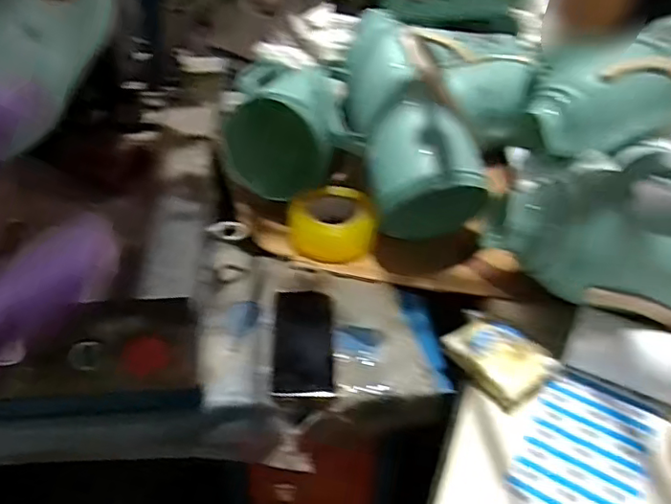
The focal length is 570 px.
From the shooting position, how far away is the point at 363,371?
660 millimetres

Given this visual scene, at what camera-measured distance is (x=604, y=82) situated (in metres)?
0.85

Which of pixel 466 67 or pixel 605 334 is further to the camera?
pixel 466 67

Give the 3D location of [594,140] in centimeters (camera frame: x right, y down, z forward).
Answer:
(38.0, -16.4, 85.0)

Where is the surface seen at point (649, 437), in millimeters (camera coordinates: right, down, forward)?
(318, 188, 592)

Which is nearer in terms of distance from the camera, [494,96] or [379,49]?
[379,49]

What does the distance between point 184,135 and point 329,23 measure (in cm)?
60.8

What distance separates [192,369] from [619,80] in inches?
28.35

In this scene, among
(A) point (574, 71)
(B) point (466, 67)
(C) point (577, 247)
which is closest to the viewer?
(C) point (577, 247)

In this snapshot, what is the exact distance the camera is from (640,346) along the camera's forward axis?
60.4 centimetres

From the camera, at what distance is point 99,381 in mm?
586

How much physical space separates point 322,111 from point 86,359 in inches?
18.11

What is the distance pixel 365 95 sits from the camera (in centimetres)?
79.1

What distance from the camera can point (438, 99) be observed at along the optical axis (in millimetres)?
783

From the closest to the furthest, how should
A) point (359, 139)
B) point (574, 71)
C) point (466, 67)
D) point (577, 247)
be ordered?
point (577, 247)
point (359, 139)
point (574, 71)
point (466, 67)

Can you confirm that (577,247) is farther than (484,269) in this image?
No

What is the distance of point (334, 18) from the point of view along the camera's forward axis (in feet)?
4.11

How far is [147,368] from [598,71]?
739 millimetres

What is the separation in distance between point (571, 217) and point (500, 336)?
15.6cm

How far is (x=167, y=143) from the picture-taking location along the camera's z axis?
0.75 metres

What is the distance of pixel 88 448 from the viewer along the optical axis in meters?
0.61

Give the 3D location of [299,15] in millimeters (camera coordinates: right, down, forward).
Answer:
(-80, -517, 1241)

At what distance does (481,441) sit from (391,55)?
514 millimetres
